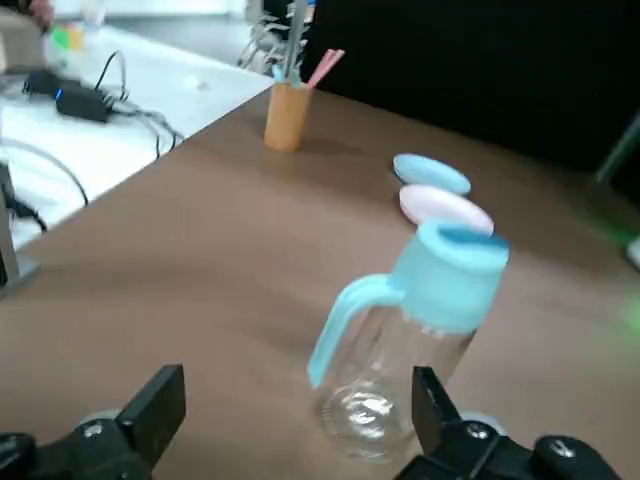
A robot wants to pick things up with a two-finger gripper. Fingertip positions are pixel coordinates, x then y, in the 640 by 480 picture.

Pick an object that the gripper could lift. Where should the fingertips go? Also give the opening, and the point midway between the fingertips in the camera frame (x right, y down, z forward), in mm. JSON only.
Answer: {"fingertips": [[390, 245], [497, 324]], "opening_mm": 82, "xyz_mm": [72, 22, 238]}

